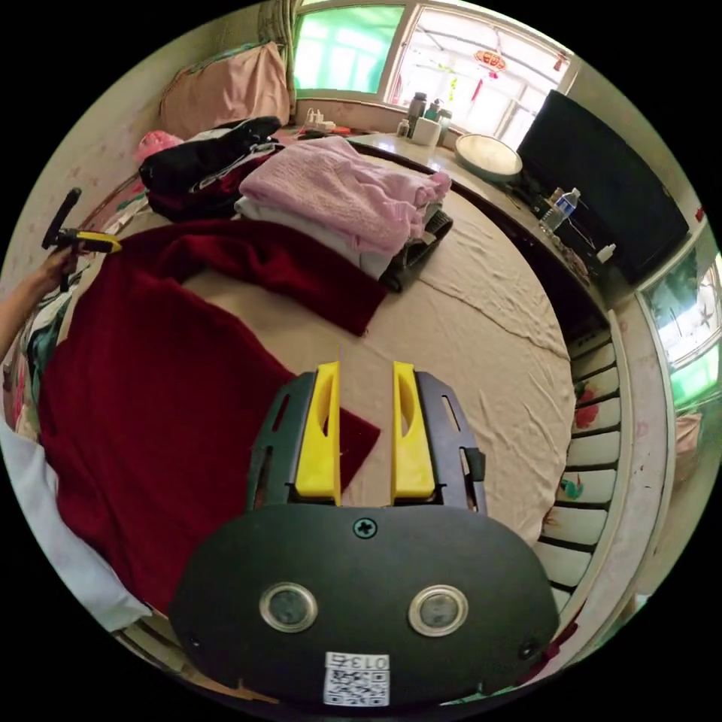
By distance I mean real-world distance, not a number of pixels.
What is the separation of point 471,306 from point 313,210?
271 millimetres

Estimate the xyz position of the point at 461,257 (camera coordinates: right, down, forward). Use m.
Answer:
(0.189, -0.206, 0.341)

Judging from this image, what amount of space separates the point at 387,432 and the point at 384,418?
0.015 metres

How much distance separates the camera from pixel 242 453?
0.175 m

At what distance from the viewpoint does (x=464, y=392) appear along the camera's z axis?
9.86 inches

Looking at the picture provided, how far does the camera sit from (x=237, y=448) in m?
0.175

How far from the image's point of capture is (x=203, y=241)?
7.91 inches

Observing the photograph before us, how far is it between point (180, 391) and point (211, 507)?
12.7cm

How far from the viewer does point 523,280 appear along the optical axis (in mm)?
371

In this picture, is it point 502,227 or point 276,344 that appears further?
point 502,227

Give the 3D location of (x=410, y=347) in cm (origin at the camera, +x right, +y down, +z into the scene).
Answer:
(6.0, -2.3, 25.7)

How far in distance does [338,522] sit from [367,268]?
25.8cm

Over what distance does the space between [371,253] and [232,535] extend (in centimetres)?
27.0

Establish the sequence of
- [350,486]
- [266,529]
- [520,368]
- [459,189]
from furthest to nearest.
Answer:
[459,189]
[520,368]
[350,486]
[266,529]

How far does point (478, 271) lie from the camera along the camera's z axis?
33.8 centimetres

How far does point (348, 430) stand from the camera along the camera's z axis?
0.201m

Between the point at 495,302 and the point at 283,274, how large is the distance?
34.3cm

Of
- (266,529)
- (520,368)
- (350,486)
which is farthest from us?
(520,368)

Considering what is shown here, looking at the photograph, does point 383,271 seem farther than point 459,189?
No

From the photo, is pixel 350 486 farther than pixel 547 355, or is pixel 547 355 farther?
pixel 547 355

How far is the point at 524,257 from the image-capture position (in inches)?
17.73

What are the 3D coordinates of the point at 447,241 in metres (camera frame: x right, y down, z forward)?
(0.169, -0.245, 0.350)

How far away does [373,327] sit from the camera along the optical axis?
0.257 m
